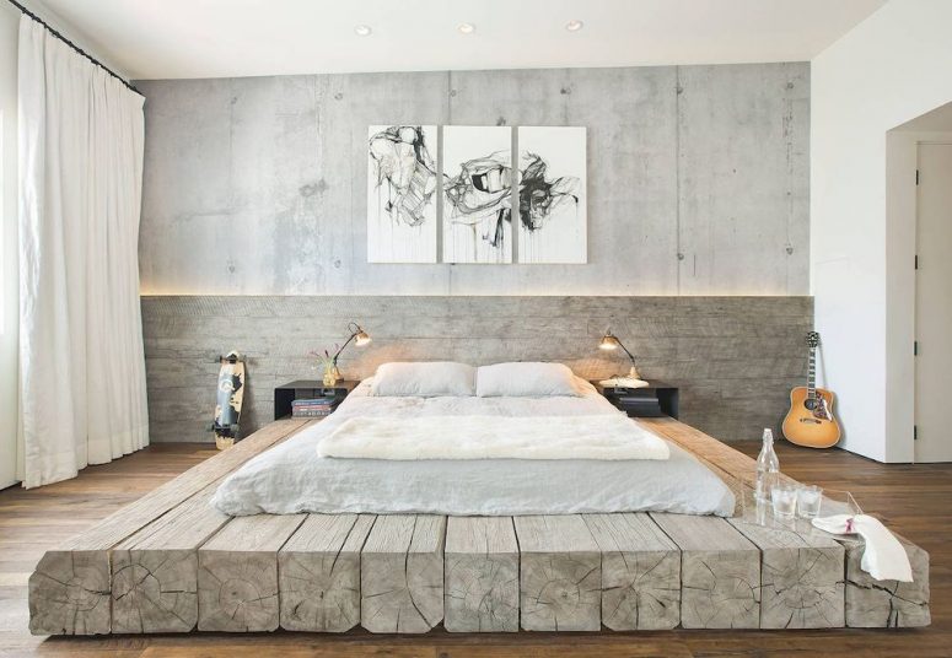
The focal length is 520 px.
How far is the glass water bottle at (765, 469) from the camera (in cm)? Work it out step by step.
Opposite edges: (769, 428), (766, 502)
True size ≈ 28.8 cm
Size in pixels = √((769 − 766)² + (502 − 428)²) = 74 px
Depth = focal length × true size / size in pixels = 520 × 28.8 / 74 = 202.4 cm
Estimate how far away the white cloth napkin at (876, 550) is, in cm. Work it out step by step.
Opposite edges: (836, 514), (910, 582)
True size ≈ 31.4 cm
Size in pixels = √((910 − 836)² + (582 − 514)²) = 100 px
Depth = focal length × true size / size in pixels = 520 × 31.4 / 100 = 163.3 cm
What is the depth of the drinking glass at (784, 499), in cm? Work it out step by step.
Opposite edges: (786, 484), (786, 519)
True size ≈ 12.6 cm
Size in pixels = 519 − 484 = 35 px
Depth = focal length × true size / size in pixels = 520 × 12.6 / 35 = 187.2 cm
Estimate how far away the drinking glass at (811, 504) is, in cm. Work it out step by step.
Opposite edges: (809, 485), (809, 519)
True size ≈ 12.1 cm
Size in pixels = 519 − 485 = 34 px
Depth = focal length × true size / size in pixels = 520 × 12.1 / 34 = 185.1 cm
